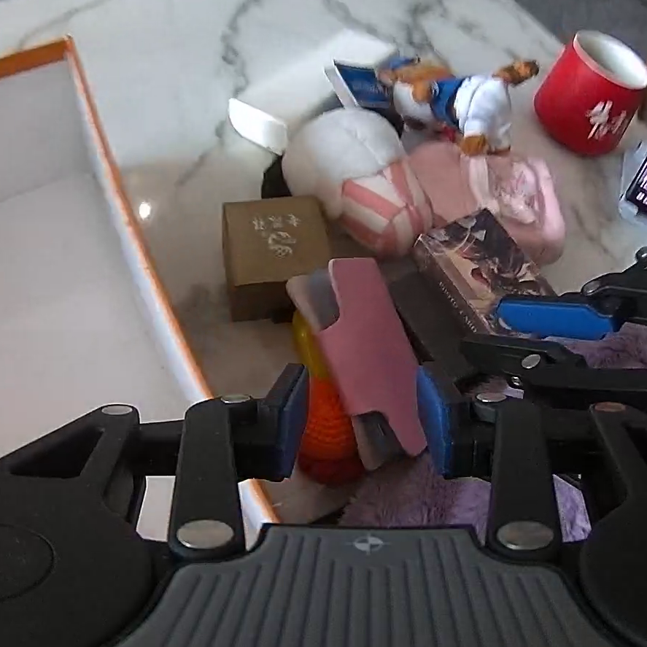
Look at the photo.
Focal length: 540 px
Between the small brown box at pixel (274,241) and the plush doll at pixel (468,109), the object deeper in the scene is the plush doll.
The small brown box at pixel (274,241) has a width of 57 mm.
